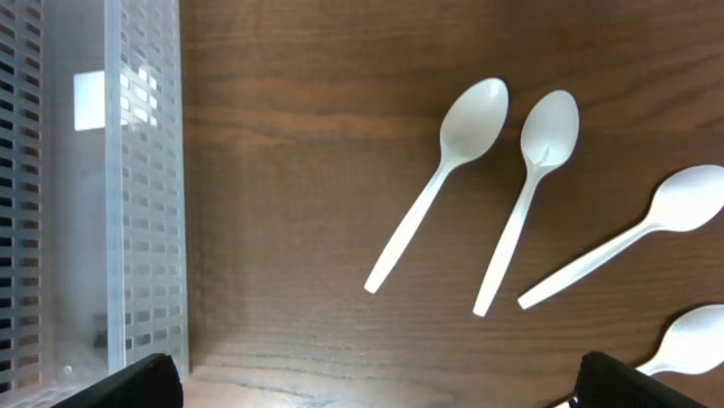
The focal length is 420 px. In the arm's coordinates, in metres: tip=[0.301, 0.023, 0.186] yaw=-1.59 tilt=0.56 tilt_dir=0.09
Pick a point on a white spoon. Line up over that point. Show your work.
White spoon: at (473, 121)
Where the gripper would land: (389, 321)
Gap right in the picture ≈ 0.056 m
Gap up in the picture ≈ 0.135 m
Picture right, in the arm's axes = (cos(yaw), sin(yaw)) = (cos(-1.59), sin(-1.59)) = (-0.019, -1.000)
Picture up, in the arm's axes = (-sin(yaw), cos(yaw)) = (1.000, -0.019)
Move = gap right × picture right + gap up × picture up = 0.056 × (-0.019, -1.000) + 0.135 × (1.000, -0.019) = (0.134, -0.059) m
New position = tip + move = (0.301, 0.023) + (0.134, -0.059) = (0.435, -0.036) m
Distance to move = √(0.134² + (-0.059)²) = 0.146 m
Lined up to begin with (within 0.02 m)? 0.146 ≥ 0.02, so no
